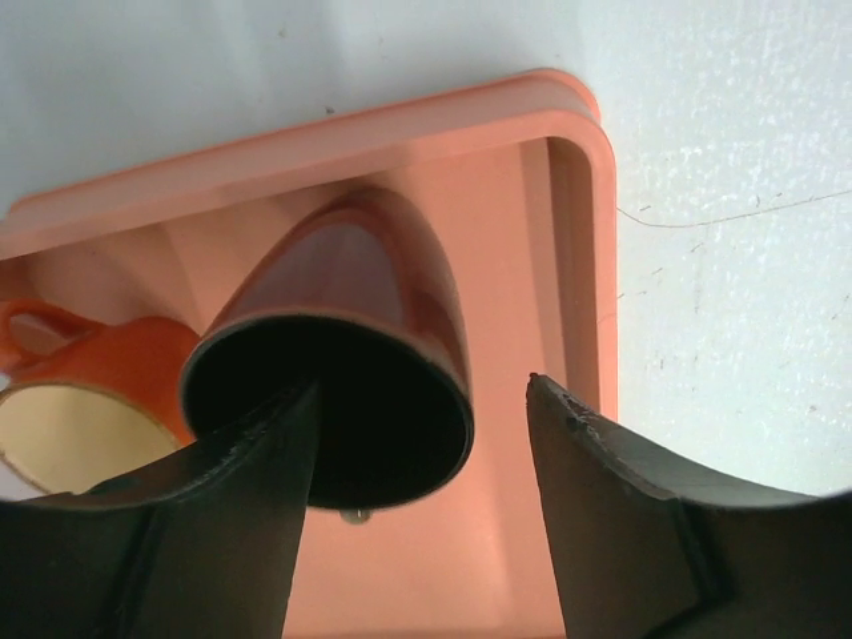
Operator: If I crop the image to keep only what lies right of the gripper, will the orange mug @ (x=89, y=406) still be in the crop?
1: yes
2: no
Robot: 2
Operator: To approach the orange mug @ (x=89, y=406) from its side facing away from the gripper, should you come in from the left or right, in the camera's view?
1: right
2: left
Robot: 2
